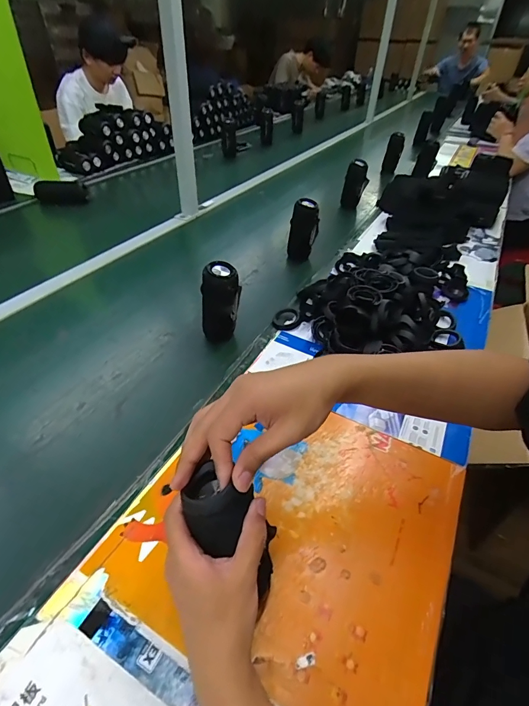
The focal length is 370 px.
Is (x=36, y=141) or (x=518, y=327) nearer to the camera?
(x=518, y=327)

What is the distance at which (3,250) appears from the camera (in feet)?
4.280

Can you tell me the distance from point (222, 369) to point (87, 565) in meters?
0.353

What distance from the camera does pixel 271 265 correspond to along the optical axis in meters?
1.000

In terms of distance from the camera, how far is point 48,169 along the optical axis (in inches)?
55.37

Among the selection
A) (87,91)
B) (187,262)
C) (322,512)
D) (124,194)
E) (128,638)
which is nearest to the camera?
(128,638)

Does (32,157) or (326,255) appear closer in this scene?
(326,255)

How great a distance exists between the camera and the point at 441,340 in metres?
0.749

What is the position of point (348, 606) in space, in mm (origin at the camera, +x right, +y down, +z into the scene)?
(93, 278, 405)

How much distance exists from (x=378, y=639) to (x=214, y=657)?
0.191 metres

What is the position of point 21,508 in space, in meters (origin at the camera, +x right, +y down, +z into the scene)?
(-0.362, 0.231, 0.548)

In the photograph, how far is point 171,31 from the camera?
920 millimetres

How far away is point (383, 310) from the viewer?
2.229ft

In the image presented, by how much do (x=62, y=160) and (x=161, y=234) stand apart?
0.753m

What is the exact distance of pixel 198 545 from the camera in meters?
0.330

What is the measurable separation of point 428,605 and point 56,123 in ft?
8.683

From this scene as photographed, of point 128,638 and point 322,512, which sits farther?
point 322,512

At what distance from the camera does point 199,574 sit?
0.313 m

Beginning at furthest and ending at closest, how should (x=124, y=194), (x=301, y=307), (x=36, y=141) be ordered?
1. (x=124, y=194)
2. (x=36, y=141)
3. (x=301, y=307)

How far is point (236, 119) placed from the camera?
2.215 m

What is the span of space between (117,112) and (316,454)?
177.1 centimetres

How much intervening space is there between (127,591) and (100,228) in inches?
59.52

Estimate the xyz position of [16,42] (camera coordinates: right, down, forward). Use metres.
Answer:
(-0.755, -0.947, 1.124)
